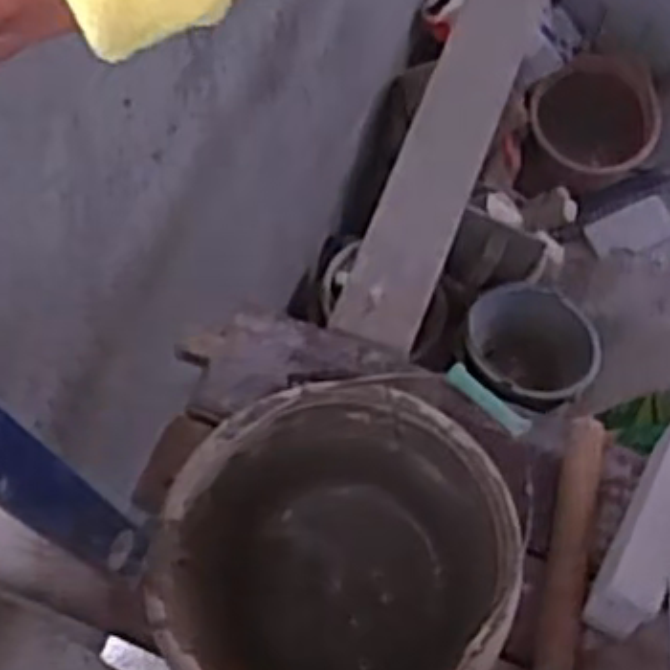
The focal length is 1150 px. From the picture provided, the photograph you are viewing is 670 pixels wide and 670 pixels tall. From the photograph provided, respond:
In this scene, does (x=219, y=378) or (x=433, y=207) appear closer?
(x=219, y=378)

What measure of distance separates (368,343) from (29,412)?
398 mm

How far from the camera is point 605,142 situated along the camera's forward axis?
2.426 metres

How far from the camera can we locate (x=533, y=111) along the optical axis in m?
2.338

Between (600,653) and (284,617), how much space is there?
0.288 meters

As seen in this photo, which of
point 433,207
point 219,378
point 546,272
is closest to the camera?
point 219,378

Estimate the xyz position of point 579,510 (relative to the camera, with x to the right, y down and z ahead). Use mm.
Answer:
(236, 170, 1106)

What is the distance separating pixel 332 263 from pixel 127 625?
3.855 ft

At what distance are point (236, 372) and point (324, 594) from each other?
0.783ft

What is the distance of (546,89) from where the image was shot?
233.1 centimetres

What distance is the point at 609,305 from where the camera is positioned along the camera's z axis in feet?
8.179

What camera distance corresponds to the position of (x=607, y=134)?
242.0cm

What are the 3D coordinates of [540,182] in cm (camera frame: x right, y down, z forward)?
(43.2, -32.0, 240.1)

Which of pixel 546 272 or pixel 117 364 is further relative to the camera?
pixel 546 272

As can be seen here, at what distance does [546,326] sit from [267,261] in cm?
56.5

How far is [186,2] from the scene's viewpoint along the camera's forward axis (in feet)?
0.858

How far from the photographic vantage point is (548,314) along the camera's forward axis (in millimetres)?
2278

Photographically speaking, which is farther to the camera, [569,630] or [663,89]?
[663,89]

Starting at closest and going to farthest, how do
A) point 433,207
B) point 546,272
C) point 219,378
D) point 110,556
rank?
point 110,556, point 219,378, point 433,207, point 546,272

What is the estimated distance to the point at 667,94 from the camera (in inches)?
96.78

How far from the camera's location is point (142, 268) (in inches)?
53.99

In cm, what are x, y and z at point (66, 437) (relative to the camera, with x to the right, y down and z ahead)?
(-31.5, 12.0, 136.8)

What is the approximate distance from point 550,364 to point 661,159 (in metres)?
0.690
